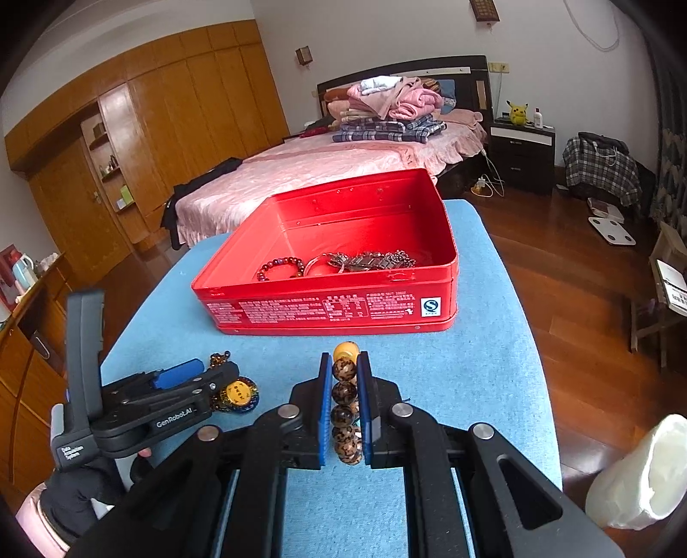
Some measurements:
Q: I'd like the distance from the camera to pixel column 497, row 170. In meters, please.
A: approx. 1.51 m
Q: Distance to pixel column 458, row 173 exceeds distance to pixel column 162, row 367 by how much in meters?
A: approx. 1.11 m
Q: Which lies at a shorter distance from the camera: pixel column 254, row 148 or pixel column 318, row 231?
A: pixel column 318, row 231
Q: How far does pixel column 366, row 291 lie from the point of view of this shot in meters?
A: approx. 0.19 m
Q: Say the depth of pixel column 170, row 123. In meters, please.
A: approx. 2.09 m
